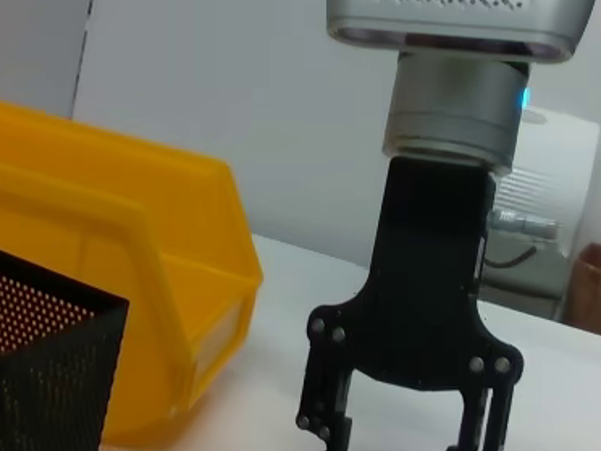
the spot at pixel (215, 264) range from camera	55.5 centimeters
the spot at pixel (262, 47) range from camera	87.8 centimeters
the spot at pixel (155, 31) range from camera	88.8 centimeters
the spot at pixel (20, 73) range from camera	80.2 centimeters
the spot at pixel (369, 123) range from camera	88.0 centimeters
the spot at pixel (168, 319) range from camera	42.9 centimeters
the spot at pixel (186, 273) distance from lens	55.2 centimeters
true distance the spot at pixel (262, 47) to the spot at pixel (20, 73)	21.6 centimeters
